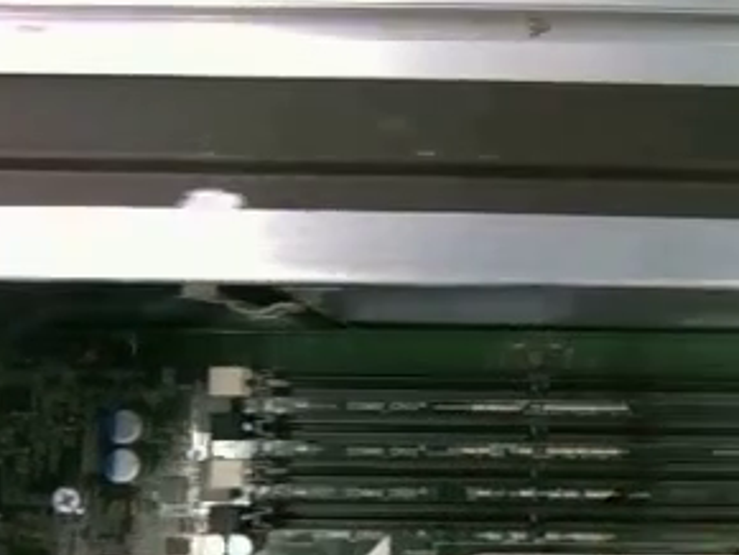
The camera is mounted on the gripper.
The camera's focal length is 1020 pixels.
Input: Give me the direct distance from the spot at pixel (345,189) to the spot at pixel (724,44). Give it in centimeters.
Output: 20.7 cm
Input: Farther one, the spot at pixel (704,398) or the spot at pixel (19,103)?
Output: the spot at pixel (704,398)
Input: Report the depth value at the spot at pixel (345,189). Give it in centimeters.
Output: 9.3 cm
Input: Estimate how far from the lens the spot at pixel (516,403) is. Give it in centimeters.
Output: 23.4 cm
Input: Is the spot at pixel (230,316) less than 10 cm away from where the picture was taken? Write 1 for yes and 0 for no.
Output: 0
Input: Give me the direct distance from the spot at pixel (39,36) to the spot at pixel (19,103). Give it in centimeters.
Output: 20.2 cm
